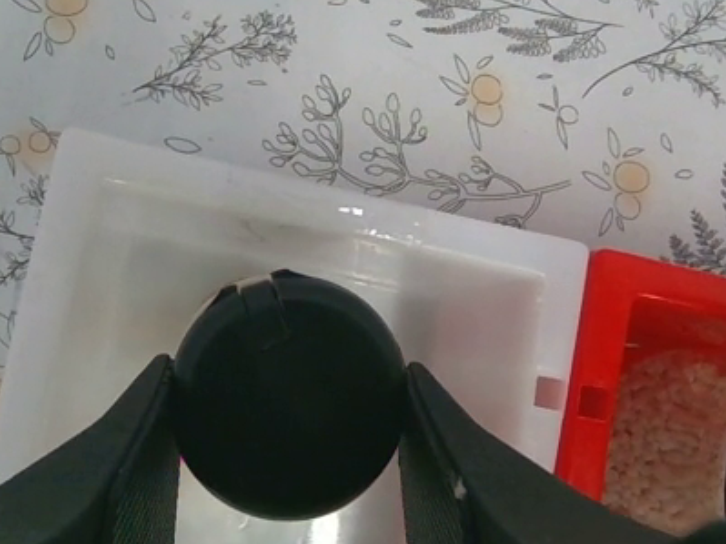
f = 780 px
The depth of the surface at (672, 10) is 28.1 cm.
The depth of the surface at (721, 399) is 21.4 cm.
The depth of the surface at (594, 55) is 27.3 cm.
The depth of the surface at (492, 404) is 19.0 cm.
The depth of the surface at (386, 304) is 24.7 cm.
The depth of the surface at (519, 215) is 26.4 cm.
In this image, the depth of the surface at (446, 44) is roughly 26.3 cm.
